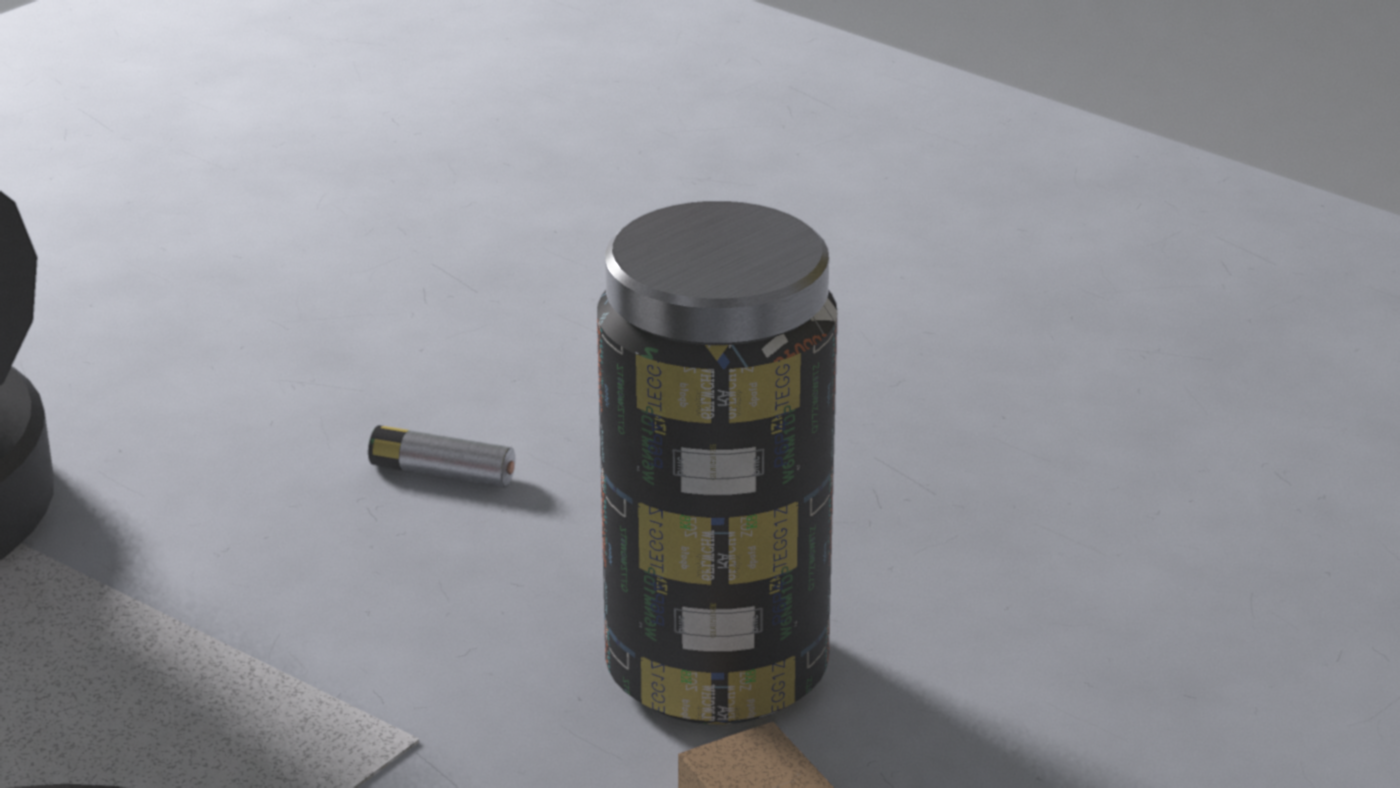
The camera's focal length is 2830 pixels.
depth reading for the jar located at column 717, row 459 (meters) = 0.808
closest between the battery located at column 441, row 456 and the point at column 473, row 3 = battery located at column 441, row 456
the point at column 633, row 673 z-depth (meters) = 0.860
the point at column 734, row 535 camera distance (meters) = 0.822
the point at column 489, row 754 z-depth (meters) = 0.851
depth of the point at column 774, row 486 (meters) = 0.818
the point at column 667, row 664 camera distance (meters) = 0.849
the battery located at column 441, row 456 distance from the point at column 489, row 754 (meters) = 0.155
